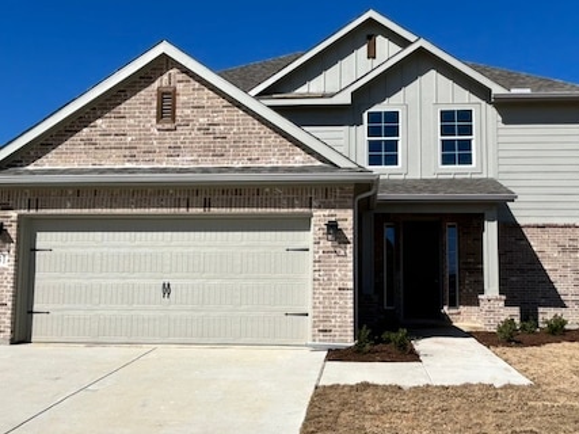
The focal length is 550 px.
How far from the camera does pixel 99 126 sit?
10.6 m

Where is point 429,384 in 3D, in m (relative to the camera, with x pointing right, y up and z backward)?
(1.87, -2.24, -7.20)

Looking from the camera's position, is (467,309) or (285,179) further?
(467,309)

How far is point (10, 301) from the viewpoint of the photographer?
10.1 m

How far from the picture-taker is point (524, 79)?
587 inches

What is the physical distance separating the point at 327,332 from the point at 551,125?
8.63m

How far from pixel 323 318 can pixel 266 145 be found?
3308 millimetres

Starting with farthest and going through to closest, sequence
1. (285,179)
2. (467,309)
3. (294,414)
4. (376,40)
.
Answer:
1. (376,40)
2. (467,309)
3. (285,179)
4. (294,414)

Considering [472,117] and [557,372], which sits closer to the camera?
[557,372]

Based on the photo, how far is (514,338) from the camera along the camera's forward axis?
36.1ft

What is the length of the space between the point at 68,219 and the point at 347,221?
5181 millimetres

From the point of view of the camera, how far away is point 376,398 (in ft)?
21.5

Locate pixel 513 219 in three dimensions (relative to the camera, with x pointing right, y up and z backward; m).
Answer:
(5.71, -0.05, -13.65)

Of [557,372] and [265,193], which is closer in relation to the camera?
[557,372]

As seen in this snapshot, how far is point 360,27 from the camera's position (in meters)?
15.9

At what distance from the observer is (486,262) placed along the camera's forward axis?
1233 cm

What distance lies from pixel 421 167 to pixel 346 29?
15.5 ft

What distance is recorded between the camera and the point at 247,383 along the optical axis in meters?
7.33

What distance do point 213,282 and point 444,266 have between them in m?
6.34

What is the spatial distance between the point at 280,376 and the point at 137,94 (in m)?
6.05

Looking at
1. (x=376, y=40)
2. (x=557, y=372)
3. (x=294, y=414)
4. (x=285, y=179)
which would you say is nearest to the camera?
(x=294, y=414)

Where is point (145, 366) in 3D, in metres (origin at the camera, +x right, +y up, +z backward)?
(-2.14, -2.24, -8.34)

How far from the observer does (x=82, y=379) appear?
769 cm
